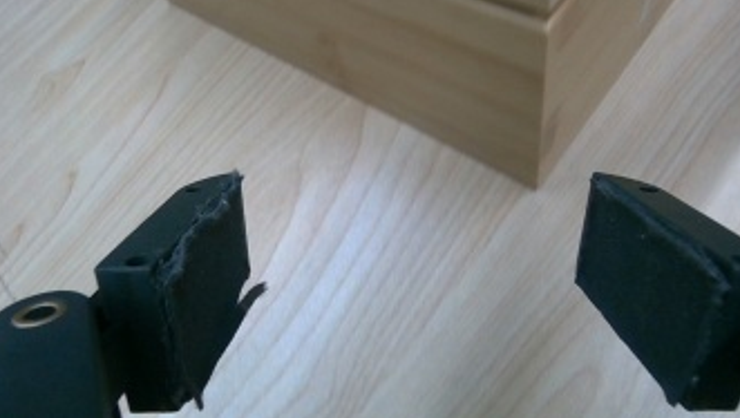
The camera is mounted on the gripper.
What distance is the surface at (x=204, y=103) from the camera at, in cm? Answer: Depth: 22.9 cm.
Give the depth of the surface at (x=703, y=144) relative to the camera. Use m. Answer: About 0.158 m from the camera.
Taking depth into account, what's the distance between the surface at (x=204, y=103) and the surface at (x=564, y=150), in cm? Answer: 16.0 cm or so.
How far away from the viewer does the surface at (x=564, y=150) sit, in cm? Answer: 16.8 cm or so.
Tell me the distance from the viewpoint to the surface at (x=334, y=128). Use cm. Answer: I'd say 20.2 cm.
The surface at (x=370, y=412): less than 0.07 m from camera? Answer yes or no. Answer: no
